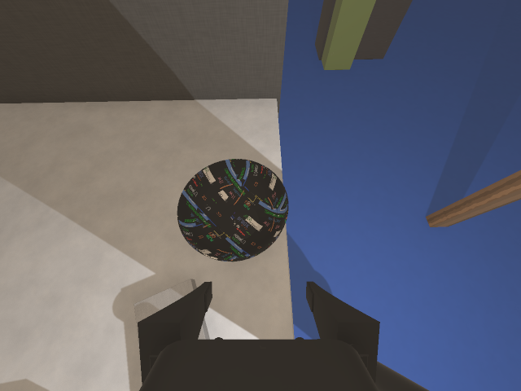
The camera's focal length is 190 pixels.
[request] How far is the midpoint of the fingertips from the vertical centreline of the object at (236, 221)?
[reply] ~0.138 meters
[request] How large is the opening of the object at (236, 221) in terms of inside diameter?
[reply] ~0.177 meters
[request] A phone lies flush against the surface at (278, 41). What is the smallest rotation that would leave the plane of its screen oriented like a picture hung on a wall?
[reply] ~0°
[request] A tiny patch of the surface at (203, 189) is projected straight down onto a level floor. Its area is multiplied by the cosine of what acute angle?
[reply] ~65°
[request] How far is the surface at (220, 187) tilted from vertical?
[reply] ~37°
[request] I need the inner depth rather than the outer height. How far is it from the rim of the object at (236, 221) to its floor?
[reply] ~0.083 meters
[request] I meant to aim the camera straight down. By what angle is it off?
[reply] ~27°
